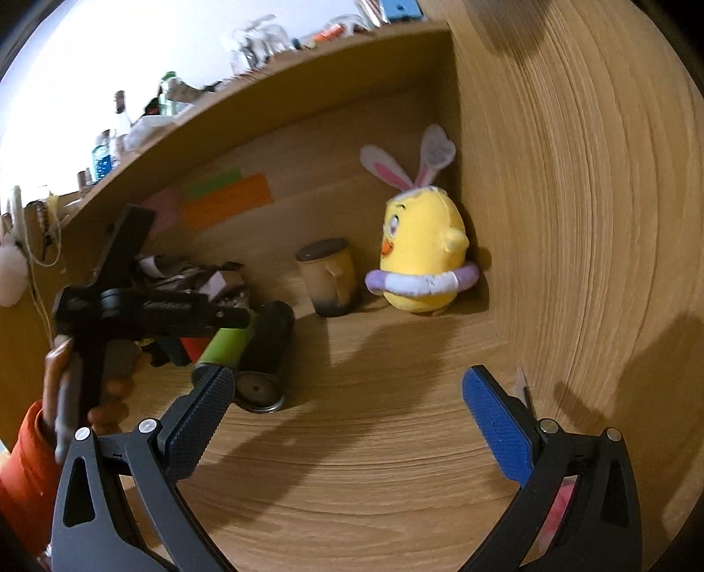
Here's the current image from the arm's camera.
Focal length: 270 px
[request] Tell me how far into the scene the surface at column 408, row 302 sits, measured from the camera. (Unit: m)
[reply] 0.357 meters.
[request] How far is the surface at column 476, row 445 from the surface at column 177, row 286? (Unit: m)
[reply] 0.522 meters.
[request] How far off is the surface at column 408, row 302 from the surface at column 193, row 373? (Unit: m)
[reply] 0.292 meters.
